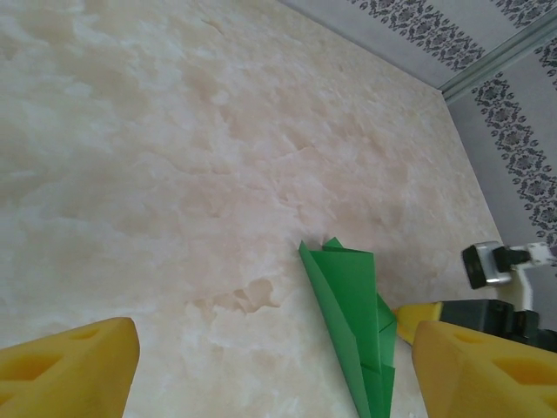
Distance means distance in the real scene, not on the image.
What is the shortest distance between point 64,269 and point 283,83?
12.92 inches

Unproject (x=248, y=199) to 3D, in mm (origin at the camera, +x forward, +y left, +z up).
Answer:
(327, 23, 11)

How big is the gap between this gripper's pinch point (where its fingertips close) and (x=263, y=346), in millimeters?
198

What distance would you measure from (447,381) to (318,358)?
0.245 m

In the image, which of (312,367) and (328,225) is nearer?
(312,367)

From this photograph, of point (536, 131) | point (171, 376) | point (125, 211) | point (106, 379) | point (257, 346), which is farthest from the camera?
point (536, 131)

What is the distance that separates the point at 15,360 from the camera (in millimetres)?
71

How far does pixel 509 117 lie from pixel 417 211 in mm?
433

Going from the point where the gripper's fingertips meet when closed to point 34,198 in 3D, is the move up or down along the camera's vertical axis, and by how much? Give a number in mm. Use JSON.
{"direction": "up", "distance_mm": 43}

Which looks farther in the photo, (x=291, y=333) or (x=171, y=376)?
(x=291, y=333)

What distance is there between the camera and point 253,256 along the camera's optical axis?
0.305 m

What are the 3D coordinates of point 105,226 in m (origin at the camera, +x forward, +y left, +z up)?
(0.241, 0.118, -0.011)

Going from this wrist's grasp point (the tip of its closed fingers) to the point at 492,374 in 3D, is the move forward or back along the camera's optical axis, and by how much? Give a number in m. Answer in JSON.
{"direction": "back", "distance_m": 0.030}

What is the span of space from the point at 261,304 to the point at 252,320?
1.6 cm

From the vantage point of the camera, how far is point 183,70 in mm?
341

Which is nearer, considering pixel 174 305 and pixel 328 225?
pixel 174 305

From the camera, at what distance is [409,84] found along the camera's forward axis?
2.263ft

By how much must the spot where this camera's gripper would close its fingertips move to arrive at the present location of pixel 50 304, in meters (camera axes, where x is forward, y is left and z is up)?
(0.111, 0.135, -0.022)

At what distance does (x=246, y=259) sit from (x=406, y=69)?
0.652 metres

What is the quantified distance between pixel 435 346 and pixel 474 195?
2.252 ft

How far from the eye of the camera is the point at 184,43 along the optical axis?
0.356 m

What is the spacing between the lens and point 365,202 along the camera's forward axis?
439mm

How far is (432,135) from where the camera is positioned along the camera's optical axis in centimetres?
65.9

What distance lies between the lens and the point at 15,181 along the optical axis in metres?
0.218

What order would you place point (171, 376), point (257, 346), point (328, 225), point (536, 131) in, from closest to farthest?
1. point (171, 376)
2. point (257, 346)
3. point (328, 225)
4. point (536, 131)

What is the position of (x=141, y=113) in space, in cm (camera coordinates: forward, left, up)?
(29.4, 11.3, 8.5)

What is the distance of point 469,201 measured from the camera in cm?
64.0
